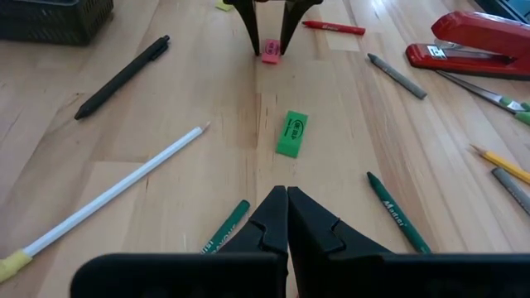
Report the point-to-point distance between the green eraser at pixel (291, 136) and the whitish pencil at pixel (45, 240).
[a] 1098 mm
[b] 349 mm
[c] 619 mm
[d] 197 mm
-> d
Before I do anything, I need to know how wide the green eraser at pixel (291, 136) is. Measure in millimetres.
-> 20 mm
Judging from the image, how far is the yellow eraser at pixel (13, 263) from the red crayon at pixel (313, 24)?
[a] 183 mm
[b] 825 mm
[c] 389 mm
-> c
i need the depth for the pink eraser at pixel (271, 54)
[a] 321 mm
[b] 618 mm
-> a
